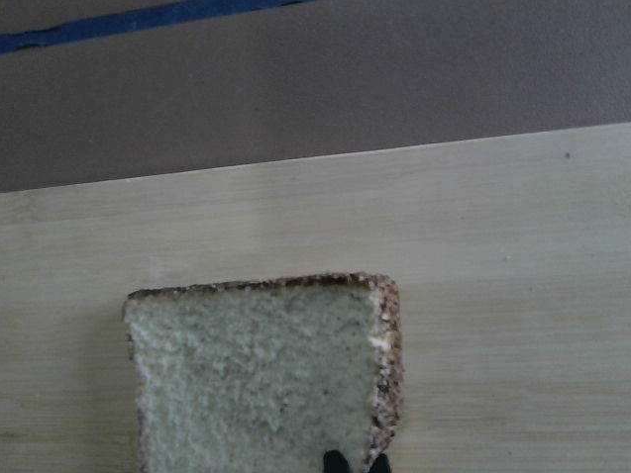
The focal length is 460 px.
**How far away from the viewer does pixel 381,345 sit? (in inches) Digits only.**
5.5

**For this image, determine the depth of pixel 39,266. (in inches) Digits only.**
7.4

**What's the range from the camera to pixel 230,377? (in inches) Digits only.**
5.7

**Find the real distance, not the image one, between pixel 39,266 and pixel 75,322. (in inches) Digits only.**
1.1

